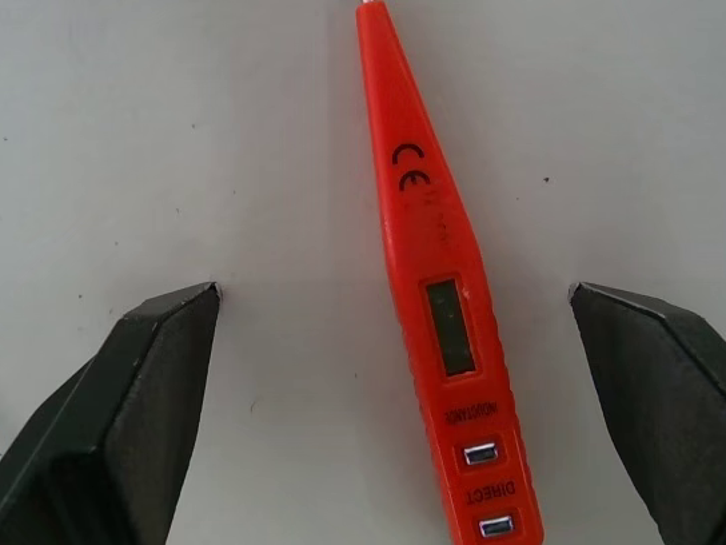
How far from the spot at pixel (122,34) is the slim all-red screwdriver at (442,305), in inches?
3 inches
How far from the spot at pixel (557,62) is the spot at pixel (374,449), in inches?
3 inches
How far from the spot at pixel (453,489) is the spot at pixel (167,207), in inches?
3 inches
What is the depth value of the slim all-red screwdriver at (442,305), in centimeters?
9 centimeters
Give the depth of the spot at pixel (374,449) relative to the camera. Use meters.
0.10 meters
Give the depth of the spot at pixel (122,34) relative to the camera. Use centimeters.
9 centimeters
